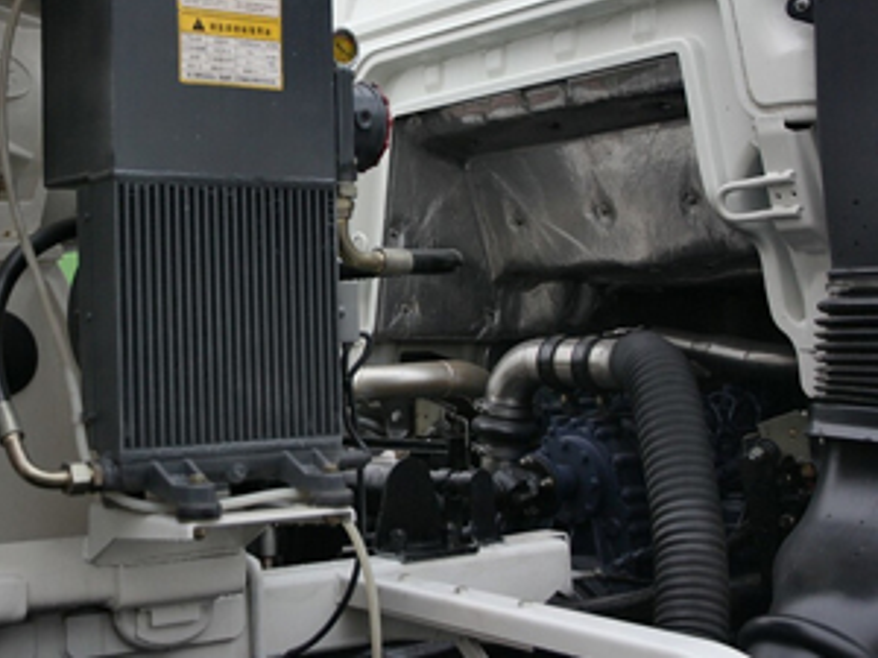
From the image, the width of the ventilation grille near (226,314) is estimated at 0.3 m.
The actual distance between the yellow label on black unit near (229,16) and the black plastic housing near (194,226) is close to 0.3 m.
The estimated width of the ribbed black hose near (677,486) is 0.1 m.
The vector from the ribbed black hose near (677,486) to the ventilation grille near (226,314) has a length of 1.2 m.
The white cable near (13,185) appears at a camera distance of 2.7 m.
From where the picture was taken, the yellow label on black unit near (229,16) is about 2.6 m away.
